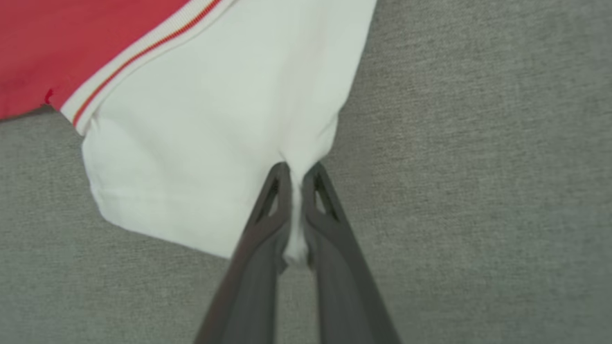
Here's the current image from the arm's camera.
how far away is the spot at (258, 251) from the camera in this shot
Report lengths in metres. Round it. 0.07 metres
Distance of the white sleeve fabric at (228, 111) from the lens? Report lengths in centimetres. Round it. 13 centimetres
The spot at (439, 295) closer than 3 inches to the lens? no
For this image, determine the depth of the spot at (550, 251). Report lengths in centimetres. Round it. 13 centimetres
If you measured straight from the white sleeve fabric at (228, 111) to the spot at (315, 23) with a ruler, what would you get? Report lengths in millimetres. 45 millimetres
